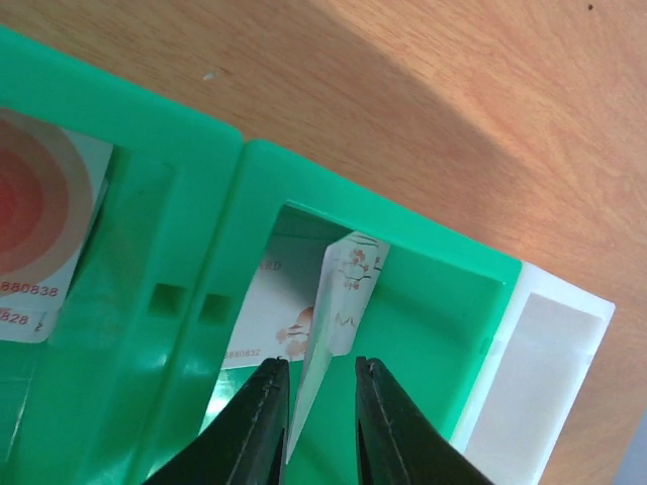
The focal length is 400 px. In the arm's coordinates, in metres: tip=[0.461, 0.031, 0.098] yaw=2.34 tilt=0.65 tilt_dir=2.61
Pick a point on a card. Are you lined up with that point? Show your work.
Card: at (53, 172)
Going straight down, the gripper lands at: (201, 272)
Offset right in the picture ≈ -0.045 m
Offset up in the picture ≈ 0.047 m
Picture right, in the arm's axes = (cos(yaw), sin(yaw)) = (cos(2.34), sin(2.34)) = (-0.696, 0.718)
Picture up, in the arm's axes = (-sin(yaw), cos(yaw)) = (-0.718, -0.696)
Move = offset right * picture right + offset up * picture up = -0.045 * (-0.696, 0.718) + 0.047 * (-0.718, -0.696) = (-0.002, -0.065) m
New position = tip + move = (0.461, 0.031) + (-0.002, -0.065) = (0.459, -0.034) m
Length of the move = sqrt((-0.002)^2 + (-0.065)^2) = 0.065 m
Lined up (within 0.02 m)? 0.065 >= 0.02, so no
